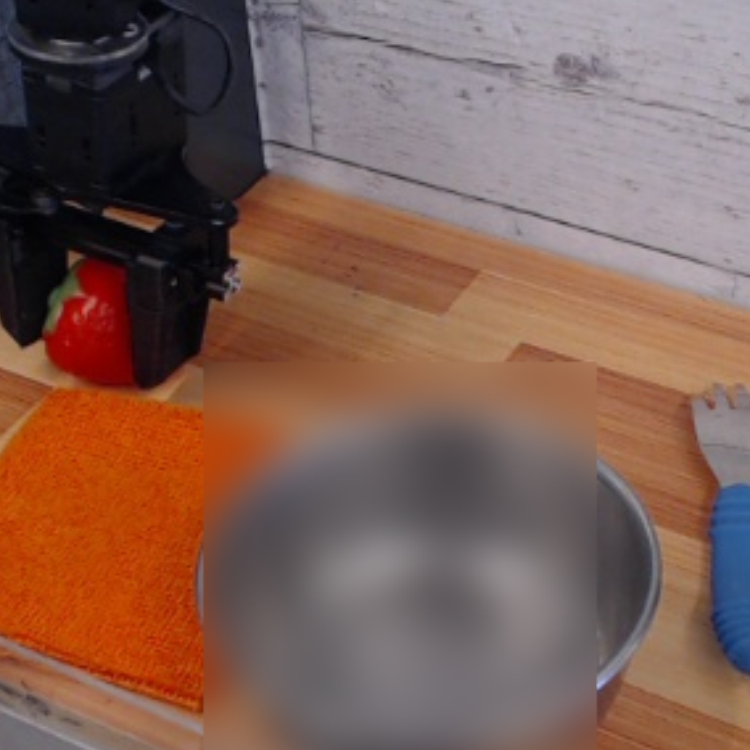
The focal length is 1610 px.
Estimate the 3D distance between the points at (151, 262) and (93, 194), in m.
0.027
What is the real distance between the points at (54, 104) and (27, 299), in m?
0.080
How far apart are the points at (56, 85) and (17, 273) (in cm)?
7.5
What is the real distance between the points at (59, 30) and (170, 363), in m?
0.107
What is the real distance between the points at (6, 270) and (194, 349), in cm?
6.4
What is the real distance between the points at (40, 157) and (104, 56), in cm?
4.6
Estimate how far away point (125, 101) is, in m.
0.475
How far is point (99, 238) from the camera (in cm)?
50.2
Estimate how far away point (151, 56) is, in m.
0.479
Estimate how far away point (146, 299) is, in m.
0.494
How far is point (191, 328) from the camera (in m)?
0.526
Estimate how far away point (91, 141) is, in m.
0.472
